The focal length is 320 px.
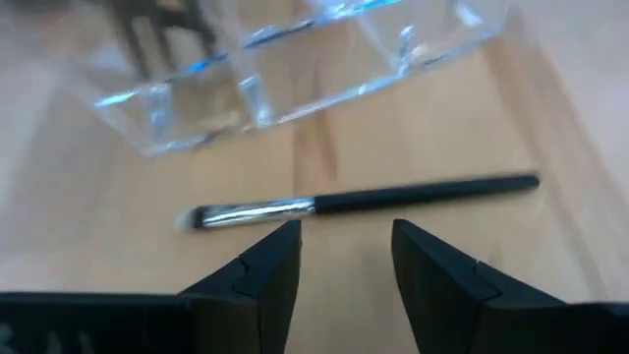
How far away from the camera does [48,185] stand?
160mm

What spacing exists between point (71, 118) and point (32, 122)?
0.085ft

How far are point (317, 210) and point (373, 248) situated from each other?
27mm

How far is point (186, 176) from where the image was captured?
0.151m

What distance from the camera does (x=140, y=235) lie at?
0.139 metres

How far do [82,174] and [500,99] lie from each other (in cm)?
20.9

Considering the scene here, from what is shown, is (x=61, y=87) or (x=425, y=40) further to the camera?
(x=61, y=87)

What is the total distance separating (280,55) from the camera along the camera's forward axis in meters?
0.179

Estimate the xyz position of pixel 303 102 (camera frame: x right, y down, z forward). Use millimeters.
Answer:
(-7, -40, 162)

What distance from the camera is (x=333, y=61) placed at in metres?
0.173

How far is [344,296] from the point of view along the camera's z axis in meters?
0.115

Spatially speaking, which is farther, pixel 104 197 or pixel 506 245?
pixel 104 197

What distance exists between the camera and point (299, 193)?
0.139 meters

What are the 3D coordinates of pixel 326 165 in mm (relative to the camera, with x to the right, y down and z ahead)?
(4, -7, 143)

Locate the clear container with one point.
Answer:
[294,68]

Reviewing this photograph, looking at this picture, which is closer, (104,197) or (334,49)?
(104,197)

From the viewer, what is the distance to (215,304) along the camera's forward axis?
4.1 centimetres
